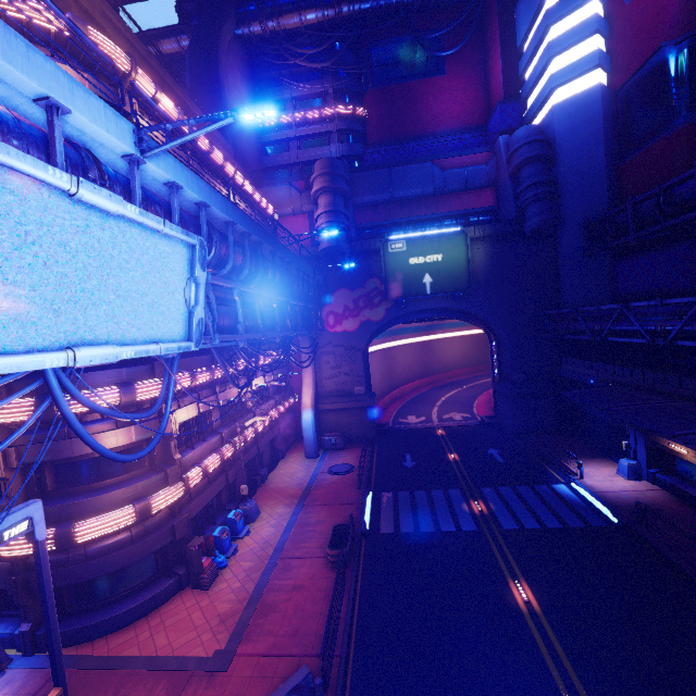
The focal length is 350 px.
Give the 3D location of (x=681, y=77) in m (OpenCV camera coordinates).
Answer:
(20.10, -16.30, 20.98)

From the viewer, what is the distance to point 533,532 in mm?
17250

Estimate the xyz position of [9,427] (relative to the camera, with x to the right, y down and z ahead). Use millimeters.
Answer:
(-11955, 2821, 12281)

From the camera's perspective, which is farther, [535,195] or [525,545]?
[535,195]

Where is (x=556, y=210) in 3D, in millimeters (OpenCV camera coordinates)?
(15961, -10544, 26672)

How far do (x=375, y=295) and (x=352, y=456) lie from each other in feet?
47.6

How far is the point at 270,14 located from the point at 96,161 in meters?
42.6

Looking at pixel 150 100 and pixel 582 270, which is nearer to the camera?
pixel 150 100

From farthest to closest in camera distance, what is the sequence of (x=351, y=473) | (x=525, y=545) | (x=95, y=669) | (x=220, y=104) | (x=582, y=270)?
(x=220, y=104) → (x=582, y=270) → (x=351, y=473) → (x=525, y=545) → (x=95, y=669)

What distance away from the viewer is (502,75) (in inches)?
1384

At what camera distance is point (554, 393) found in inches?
1206

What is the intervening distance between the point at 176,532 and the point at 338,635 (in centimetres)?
802

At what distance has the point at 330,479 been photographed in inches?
1001

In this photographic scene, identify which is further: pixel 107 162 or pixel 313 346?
pixel 313 346

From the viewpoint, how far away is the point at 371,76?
41.4 metres

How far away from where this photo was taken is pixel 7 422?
1213cm

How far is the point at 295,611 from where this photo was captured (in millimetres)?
13531

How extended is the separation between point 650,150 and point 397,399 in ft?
120

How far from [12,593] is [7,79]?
16.3 meters

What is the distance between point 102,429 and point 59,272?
1027cm

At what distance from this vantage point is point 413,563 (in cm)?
1584

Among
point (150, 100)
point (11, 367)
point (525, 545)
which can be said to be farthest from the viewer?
point (525, 545)

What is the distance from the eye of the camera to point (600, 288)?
2778 centimetres
